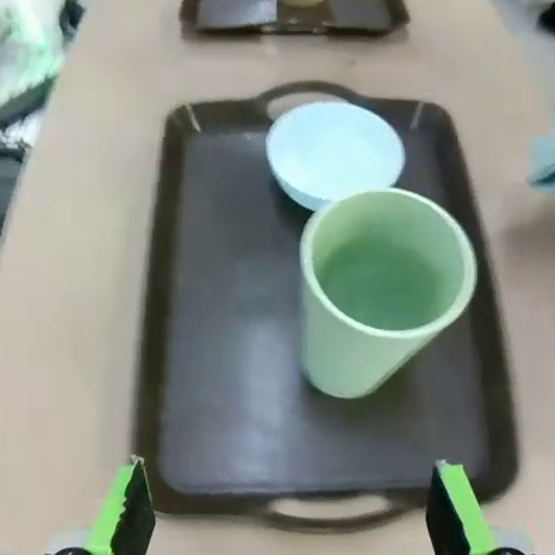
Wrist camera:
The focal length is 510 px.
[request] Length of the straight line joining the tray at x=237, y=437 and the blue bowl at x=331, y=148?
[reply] 0.246 metres
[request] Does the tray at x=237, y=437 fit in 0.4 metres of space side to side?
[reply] yes
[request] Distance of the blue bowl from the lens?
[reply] 0.411 metres
